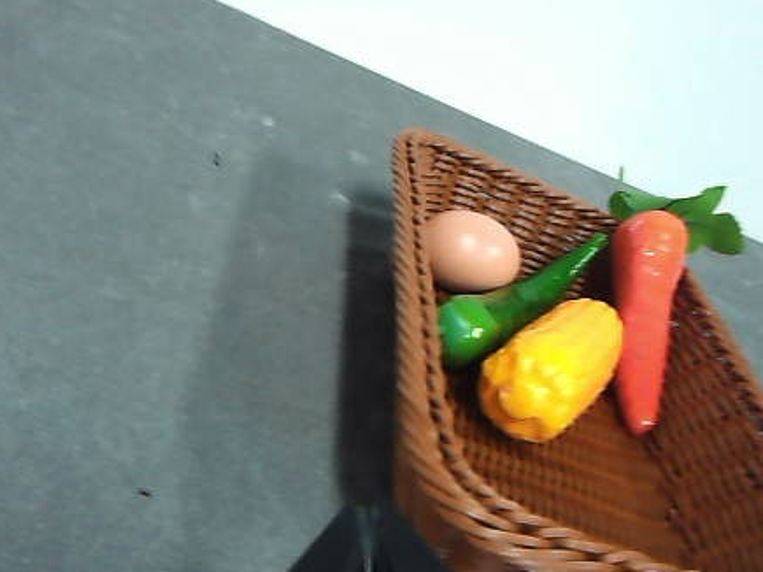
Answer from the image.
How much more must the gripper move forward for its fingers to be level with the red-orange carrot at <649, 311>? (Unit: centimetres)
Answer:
About 30.3cm.
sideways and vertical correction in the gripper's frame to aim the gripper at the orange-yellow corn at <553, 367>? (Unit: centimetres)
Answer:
Shift 7.5cm right and 5.7cm down.
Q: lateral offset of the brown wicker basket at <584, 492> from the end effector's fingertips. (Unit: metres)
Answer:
0.095m right or so.
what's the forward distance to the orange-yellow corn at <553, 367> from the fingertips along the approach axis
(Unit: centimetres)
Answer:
About 19.7cm along the axis.
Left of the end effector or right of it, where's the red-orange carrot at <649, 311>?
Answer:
Right, that's it.
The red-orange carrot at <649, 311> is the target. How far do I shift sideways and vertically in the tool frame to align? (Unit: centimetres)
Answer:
Move the gripper 15.0cm right and 6.9cm down.
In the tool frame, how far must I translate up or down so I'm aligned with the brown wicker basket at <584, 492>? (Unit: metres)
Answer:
It's 0.120m down in the gripper's frame.
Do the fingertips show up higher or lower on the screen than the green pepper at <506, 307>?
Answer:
In the image, the fingertips appear lower than the green pepper at <506, 307>.
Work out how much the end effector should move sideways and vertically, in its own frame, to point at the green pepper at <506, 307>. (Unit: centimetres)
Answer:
Move 6.5cm right and 5.3cm down.
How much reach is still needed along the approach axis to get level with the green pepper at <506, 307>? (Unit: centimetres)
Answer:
The green pepper at <506, 307>: 26.1cm.
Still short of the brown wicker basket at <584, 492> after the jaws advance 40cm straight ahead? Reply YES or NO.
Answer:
NO
